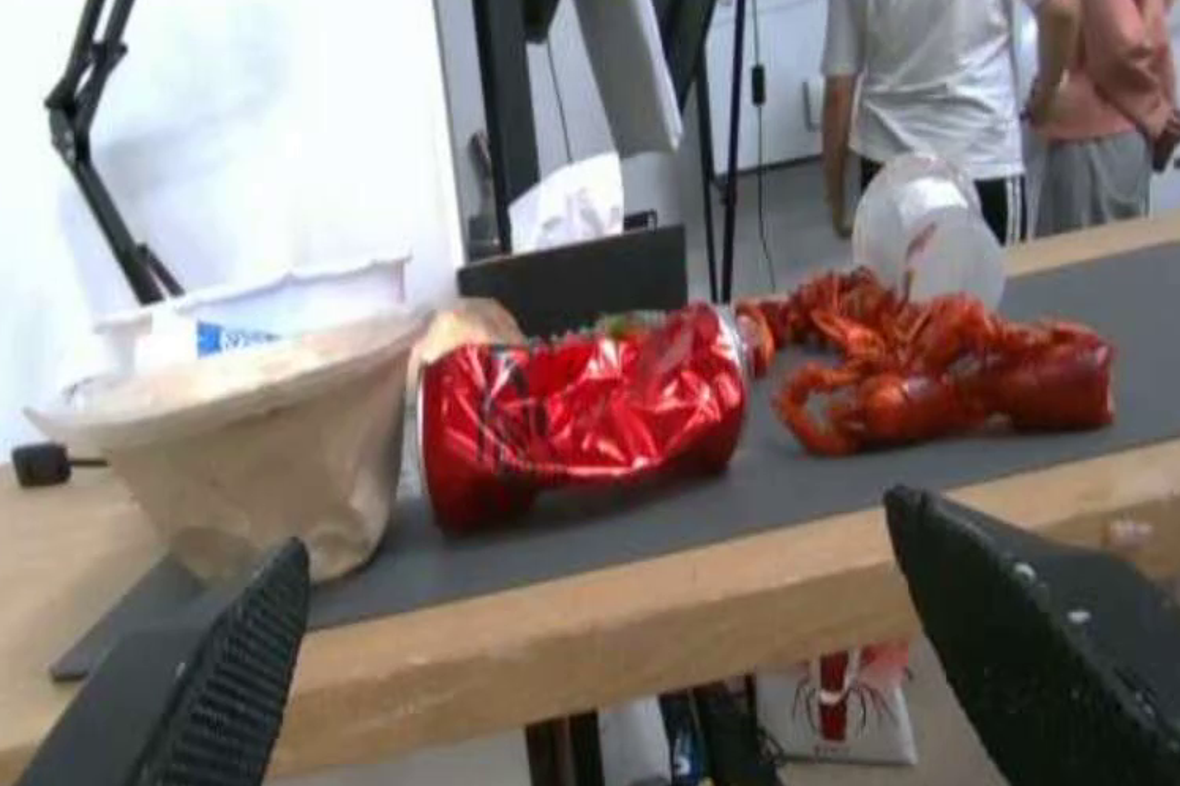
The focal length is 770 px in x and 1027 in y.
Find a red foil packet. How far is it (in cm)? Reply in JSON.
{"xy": [522, 420], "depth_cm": 31.0}
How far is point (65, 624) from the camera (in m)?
0.307
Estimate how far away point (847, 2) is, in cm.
188.3
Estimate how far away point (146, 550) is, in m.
0.388
